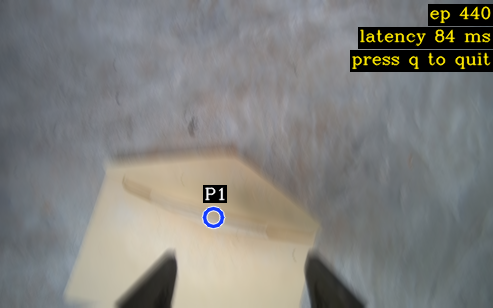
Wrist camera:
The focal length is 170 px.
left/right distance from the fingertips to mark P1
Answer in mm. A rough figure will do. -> left by 23 millimetres
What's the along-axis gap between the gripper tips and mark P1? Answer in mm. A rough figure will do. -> 74 millimetres
